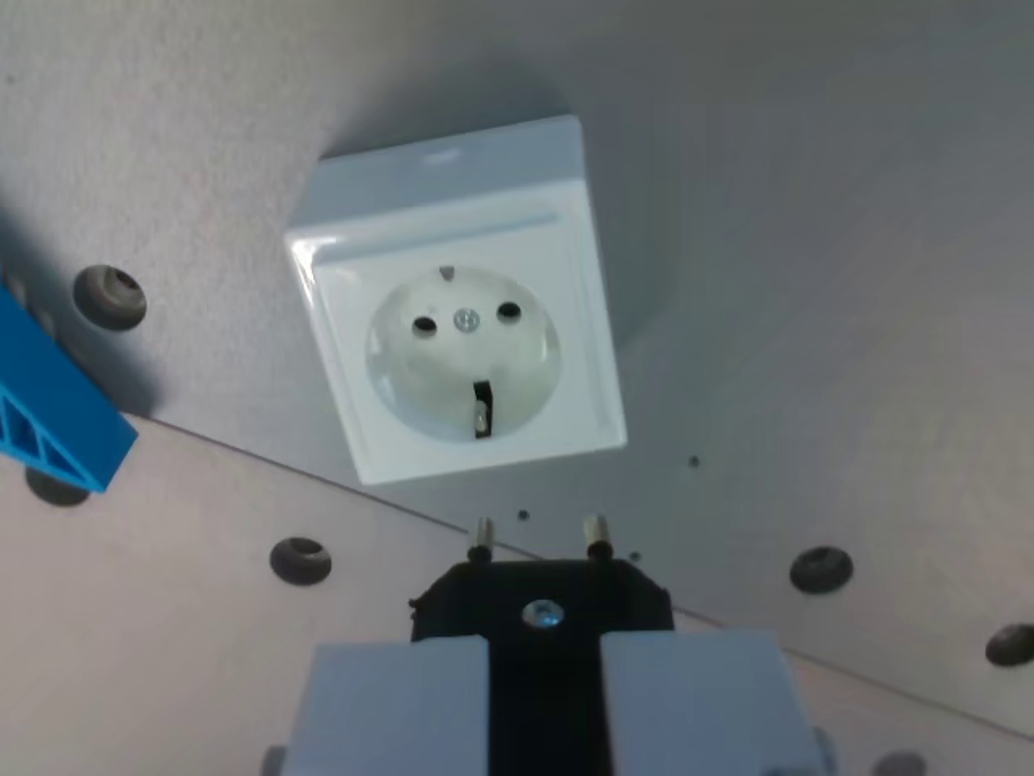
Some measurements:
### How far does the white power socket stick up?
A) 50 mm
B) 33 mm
A) 50 mm

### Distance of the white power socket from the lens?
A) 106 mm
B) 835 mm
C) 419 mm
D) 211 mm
D) 211 mm

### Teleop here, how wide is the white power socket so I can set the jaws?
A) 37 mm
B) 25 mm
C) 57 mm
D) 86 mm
C) 57 mm

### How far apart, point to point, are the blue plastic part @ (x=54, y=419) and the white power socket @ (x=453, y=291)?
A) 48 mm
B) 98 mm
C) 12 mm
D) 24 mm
B) 98 mm

